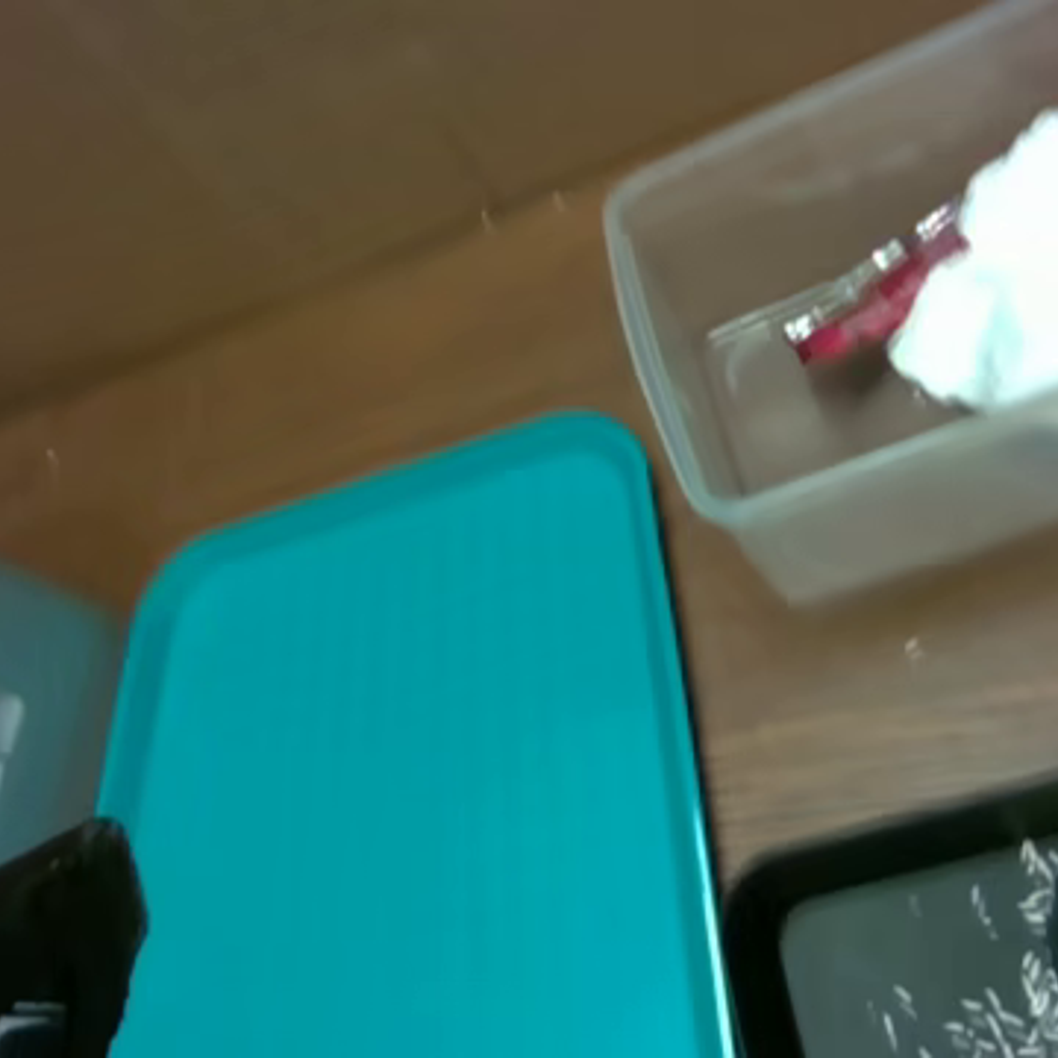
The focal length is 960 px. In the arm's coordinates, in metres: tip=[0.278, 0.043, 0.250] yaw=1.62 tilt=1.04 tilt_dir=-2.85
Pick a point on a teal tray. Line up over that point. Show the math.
Teal tray: pixel (407, 803)
Spot straight below the gripper: (902, 1043)
Gap right in the image ~ -0.195 m
Gap up in the image ~ 0.097 m
Image right, in the arm's axes = (cos(yaw), sin(yaw)) = (cos(1.62), sin(1.62)) = (-0.049, 0.999)
Image up, in the arm's axes = (-sin(yaw), cos(yaw)) = (-0.999, -0.049)
Move = gap right * image right + gap up * image up = -0.195 * (-0.049, 0.999) + 0.097 * (-0.999, -0.049) = (-0.087, -0.200) m
Target = tip + move = (0.278, 0.043) + (-0.087, -0.200) = (0.191, -0.157) m
Distance to move = sqrt((-0.087)**2 + (-0.200)**2) = 0.218 m
Already lined up (within 0.02 m)? 0.218 >= 0.02, so no
